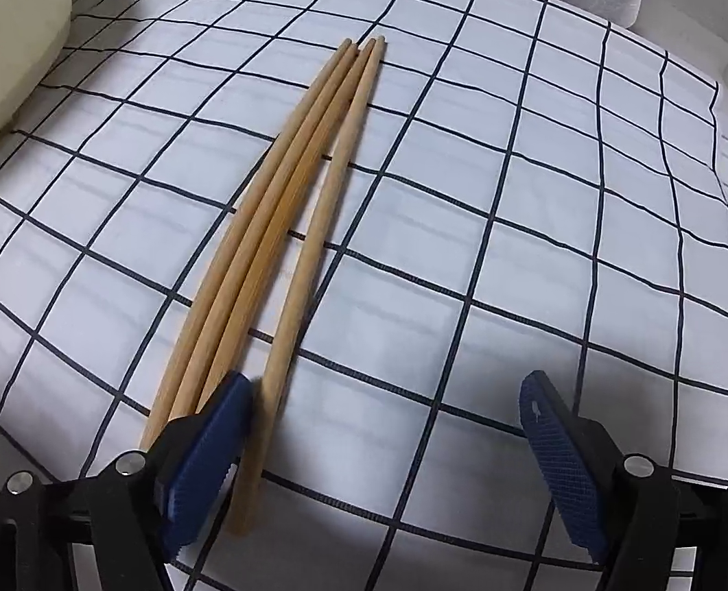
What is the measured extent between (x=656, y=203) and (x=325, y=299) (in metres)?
0.166

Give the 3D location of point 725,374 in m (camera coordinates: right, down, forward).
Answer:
(0.155, 0.036, 0.130)

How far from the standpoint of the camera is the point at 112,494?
0.062 m

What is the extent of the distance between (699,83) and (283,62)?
28.0cm

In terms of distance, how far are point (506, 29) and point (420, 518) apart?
267 mm

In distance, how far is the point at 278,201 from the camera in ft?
0.492

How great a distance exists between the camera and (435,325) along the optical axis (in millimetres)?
138

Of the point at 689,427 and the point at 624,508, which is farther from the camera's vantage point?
the point at 689,427

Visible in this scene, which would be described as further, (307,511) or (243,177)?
(243,177)

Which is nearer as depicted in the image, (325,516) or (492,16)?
(325,516)

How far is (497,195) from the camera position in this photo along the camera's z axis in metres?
0.164

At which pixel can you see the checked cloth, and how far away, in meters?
(522, 168), 0.171 meters

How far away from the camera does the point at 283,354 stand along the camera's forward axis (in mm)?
126

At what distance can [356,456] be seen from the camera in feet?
0.386

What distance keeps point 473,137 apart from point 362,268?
3.38 inches

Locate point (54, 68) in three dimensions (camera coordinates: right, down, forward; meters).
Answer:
(-0.208, -0.146, 0.192)

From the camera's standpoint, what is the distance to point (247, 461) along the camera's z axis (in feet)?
0.366

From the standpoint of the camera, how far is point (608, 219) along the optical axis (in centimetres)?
16.2
